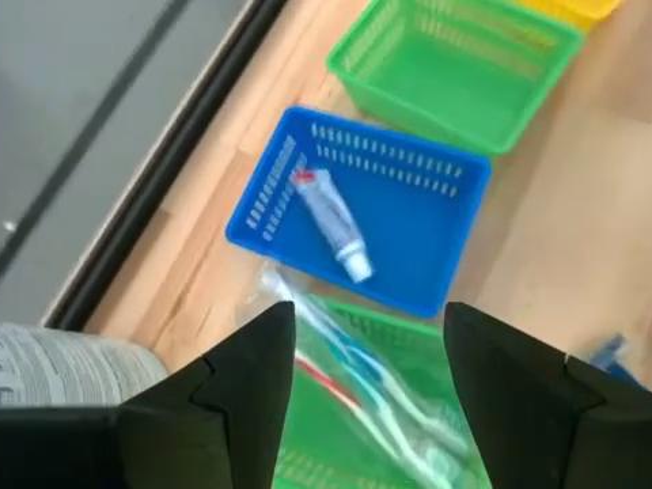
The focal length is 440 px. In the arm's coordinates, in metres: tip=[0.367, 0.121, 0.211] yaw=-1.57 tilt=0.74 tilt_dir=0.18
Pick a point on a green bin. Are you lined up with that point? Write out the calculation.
Green bin: at (370, 421)
Spot straight below the gripper: (398, 384)
Gap right in the image ≈ -0.019 m
Gap up in the image ≈ -0.021 m
Image right, in the arm's axes = (cos(yaw), sin(yaw)) = (cos(-1.57), sin(-1.57)) = (0.001, -1.000)
Image up, in the arm's axes = (-sin(yaw), cos(yaw)) = (1.000, 0.001)
Move = gap right × image right + gap up × image up = -0.019 × (0.001, -1.000) + (-0.021) × (1.000, 0.001) = (-0.021, 0.019) m
Goal = tip + move = (0.367, 0.121) + (-0.021, 0.019) = (0.346, 0.140) m
Length of the move = √((-0.021)² + 0.019²) = 0.028 m
Lined up (within 0.02 m)? 0.028 ≥ 0.02, so no
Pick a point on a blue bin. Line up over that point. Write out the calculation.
Blue bin: at (424, 237)
Spot straight below the gripper: (398, 384)
Gap right in the image ≈ 0.024 m
Gap up in the image ≈ 0.109 m
Image right, in the arm's axes = (cos(yaw), sin(yaw)) = (cos(-1.57), sin(-1.57)) = (0.001, -1.000)
Image up, in the arm's axes = (-sin(yaw), cos(yaw)) = (1.000, 0.001)
Move = gap right × image right + gap up × image up = 0.024 × (0.001, -1.000) + 0.109 × (1.000, 0.001) = (0.109, -0.024) m
Goal = tip + move = (0.367, 0.121) + (0.109, -0.024) = (0.476, 0.097) m
Length of the move = √(0.109² + (-0.024)²) = 0.112 m
Lined up already (within 0.02 m)? 0.112 ≥ 0.02, so no
